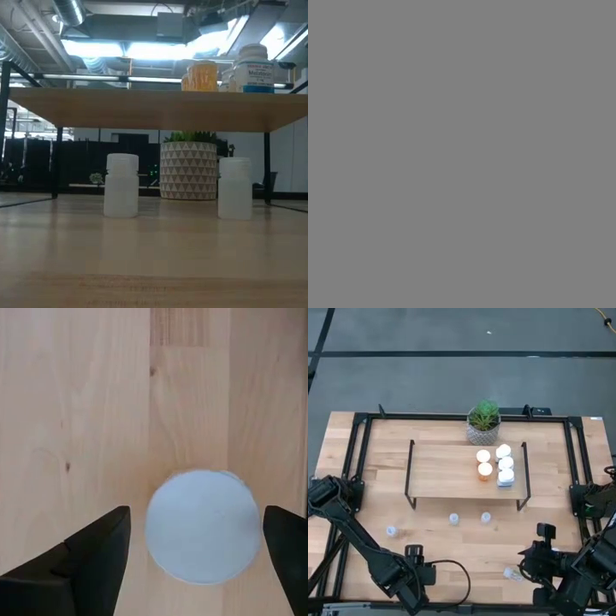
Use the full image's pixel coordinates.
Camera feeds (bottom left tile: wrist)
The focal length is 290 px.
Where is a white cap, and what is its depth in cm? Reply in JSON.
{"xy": [203, 542], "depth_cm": 10.9}
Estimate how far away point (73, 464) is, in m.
0.174
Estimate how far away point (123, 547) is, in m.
0.096
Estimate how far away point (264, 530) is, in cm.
10.4
